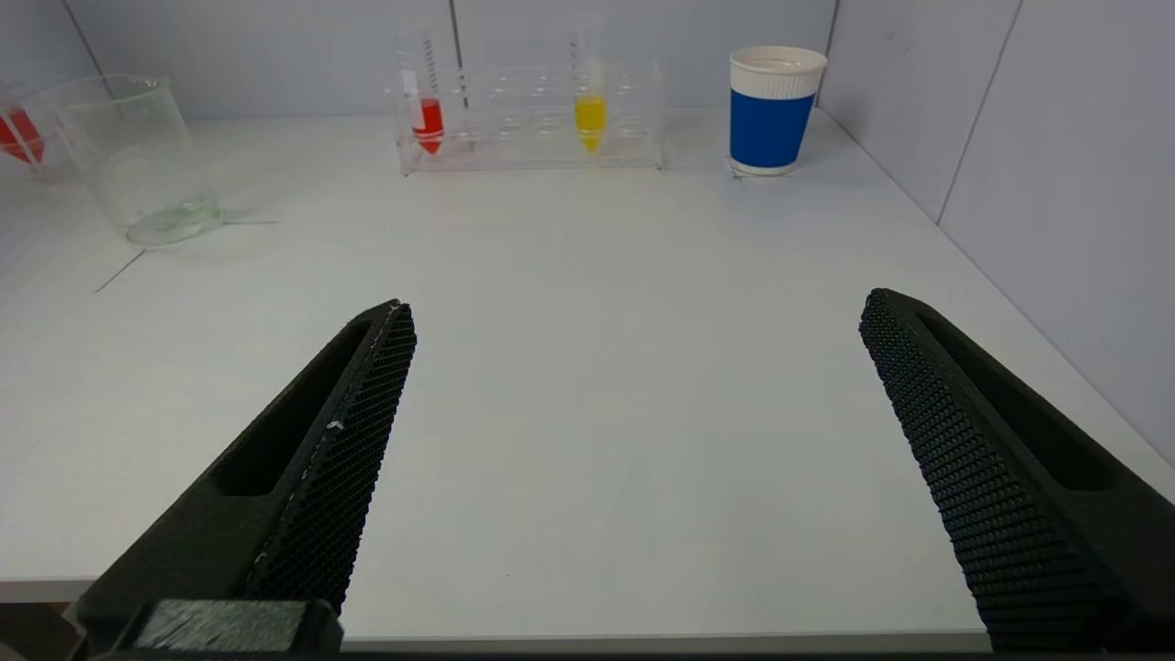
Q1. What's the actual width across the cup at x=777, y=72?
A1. around 0.063 metres

